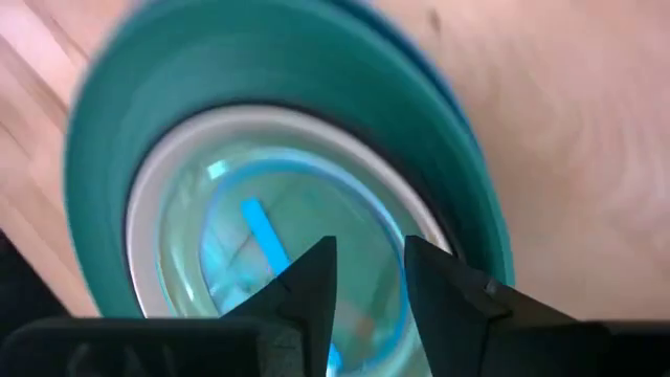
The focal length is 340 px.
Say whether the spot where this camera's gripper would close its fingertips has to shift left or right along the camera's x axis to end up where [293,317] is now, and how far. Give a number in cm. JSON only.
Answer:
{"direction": "left", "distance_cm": 1.8}

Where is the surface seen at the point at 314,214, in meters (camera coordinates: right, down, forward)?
(-0.011, 0.012, 0.169)

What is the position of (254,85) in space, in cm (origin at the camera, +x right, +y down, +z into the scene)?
(-3.9, -5.0, 16.2)

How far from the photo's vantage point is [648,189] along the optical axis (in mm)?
124

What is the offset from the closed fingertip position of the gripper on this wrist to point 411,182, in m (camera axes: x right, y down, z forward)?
(0.020, -0.022, 0.030)

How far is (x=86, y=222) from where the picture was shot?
214 mm

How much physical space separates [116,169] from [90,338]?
0.203 meters

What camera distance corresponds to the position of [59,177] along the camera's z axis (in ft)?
0.886

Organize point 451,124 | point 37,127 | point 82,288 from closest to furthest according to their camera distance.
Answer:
point 451,124 → point 37,127 → point 82,288

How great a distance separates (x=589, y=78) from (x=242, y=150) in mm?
150

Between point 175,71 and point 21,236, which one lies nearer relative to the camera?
point 175,71

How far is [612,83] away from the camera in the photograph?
0.394ft

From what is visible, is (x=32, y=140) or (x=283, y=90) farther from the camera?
(x=32, y=140)

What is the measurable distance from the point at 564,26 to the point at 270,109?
4.74 inches

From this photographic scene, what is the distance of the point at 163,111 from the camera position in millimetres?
185

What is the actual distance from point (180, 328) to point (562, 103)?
14.6 centimetres

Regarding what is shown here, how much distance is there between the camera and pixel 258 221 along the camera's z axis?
183 mm

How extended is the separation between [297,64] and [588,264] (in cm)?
14.8

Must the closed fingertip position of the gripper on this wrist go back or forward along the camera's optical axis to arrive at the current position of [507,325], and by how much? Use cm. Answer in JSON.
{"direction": "back", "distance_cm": 5.4}

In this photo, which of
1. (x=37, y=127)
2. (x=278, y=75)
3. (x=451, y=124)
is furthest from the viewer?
(x=37, y=127)

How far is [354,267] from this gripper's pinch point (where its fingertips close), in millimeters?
58

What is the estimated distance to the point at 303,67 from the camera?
14.9 cm

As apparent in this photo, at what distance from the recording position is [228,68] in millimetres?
164

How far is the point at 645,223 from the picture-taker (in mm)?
126

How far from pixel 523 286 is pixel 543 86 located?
0.279 feet

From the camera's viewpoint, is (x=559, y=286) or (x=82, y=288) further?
(x=82, y=288)

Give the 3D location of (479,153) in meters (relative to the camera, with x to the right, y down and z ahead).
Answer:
(0.055, -0.014, 0.130)
